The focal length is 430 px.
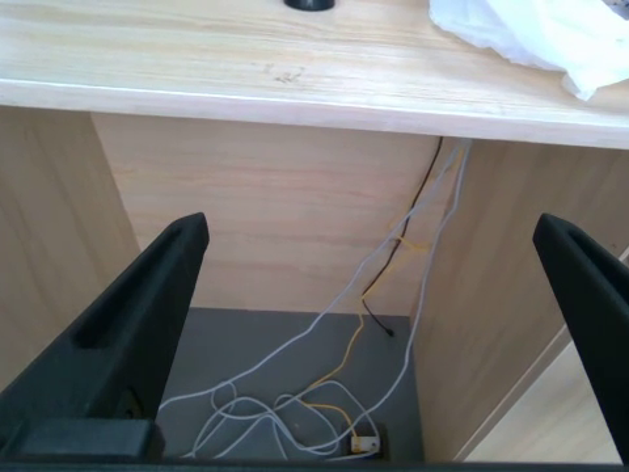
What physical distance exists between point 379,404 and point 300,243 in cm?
42.9

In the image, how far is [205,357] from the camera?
3.897 feet

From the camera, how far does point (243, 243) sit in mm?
1079

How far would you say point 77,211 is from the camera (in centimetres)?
83.6

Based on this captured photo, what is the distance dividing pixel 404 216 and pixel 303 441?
0.59 metres

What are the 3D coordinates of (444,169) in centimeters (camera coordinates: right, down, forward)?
(26.1, -13.2, 86.4)

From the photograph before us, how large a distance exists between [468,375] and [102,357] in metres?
0.80

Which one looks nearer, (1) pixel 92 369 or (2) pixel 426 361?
(1) pixel 92 369

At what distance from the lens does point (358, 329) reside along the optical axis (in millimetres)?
1234

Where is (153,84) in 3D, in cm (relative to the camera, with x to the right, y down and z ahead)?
(-10.3, -9.7, 28.8)

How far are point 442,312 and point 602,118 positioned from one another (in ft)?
2.33

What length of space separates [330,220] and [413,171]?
22.5cm

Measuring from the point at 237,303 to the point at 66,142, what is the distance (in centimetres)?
62.5

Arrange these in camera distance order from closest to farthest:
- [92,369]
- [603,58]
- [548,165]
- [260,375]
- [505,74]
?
[92,369]
[603,58]
[505,74]
[548,165]
[260,375]

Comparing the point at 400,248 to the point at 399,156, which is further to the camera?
the point at 400,248

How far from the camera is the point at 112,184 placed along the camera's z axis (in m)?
0.95

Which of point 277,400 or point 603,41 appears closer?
point 603,41

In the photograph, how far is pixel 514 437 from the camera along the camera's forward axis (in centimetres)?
69.2

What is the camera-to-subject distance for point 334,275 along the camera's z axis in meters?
1.15

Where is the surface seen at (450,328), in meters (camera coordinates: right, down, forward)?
(0.282, 0.194, 0.891)

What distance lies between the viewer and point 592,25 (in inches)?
11.59

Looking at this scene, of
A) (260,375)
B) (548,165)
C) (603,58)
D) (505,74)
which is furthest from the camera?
(260,375)

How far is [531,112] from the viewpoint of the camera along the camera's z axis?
0.945ft
